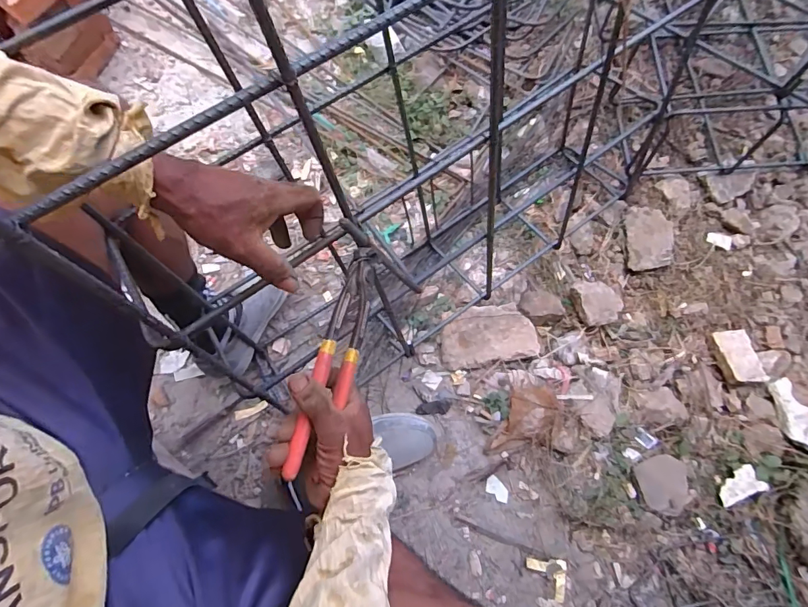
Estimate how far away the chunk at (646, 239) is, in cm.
91.4
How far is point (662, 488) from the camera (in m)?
0.764
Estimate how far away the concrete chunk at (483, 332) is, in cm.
85.4
